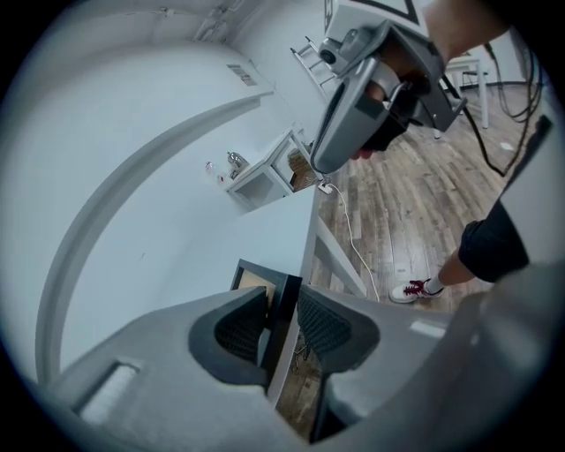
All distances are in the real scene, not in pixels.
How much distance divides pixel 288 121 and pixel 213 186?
228.0cm

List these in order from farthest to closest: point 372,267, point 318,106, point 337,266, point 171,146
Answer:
point 318,106
point 171,146
point 372,267
point 337,266

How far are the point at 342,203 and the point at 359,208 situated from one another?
0.19 meters

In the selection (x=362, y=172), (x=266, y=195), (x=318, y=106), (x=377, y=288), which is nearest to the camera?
(x=377, y=288)

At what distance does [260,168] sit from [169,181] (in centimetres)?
72.7

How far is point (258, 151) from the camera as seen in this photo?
1589mm

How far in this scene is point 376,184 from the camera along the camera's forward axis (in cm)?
102.7

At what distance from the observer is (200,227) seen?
97.4cm

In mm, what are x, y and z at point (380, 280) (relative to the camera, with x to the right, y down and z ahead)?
(565, 323, 631)

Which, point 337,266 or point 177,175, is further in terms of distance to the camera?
point 177,175

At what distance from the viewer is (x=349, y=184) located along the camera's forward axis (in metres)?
1.26

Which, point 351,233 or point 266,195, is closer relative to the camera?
point 351,233

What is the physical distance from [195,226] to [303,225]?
3.360 ft

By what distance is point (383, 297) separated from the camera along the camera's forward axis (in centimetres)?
56.7

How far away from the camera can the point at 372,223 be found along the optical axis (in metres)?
0.87

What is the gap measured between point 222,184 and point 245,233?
1.04 m

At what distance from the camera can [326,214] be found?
1.23 metres

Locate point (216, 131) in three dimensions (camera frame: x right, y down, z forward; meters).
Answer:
(-0.700, -0.995, 1.165)

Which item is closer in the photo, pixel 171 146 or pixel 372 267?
pixel 372 267

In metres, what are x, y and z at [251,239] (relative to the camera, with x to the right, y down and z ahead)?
(-0.070, 0.034, 0.292)

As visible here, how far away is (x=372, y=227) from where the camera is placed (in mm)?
850

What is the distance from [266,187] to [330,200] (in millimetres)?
771

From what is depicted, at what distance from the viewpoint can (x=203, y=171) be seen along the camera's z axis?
103.9 cm
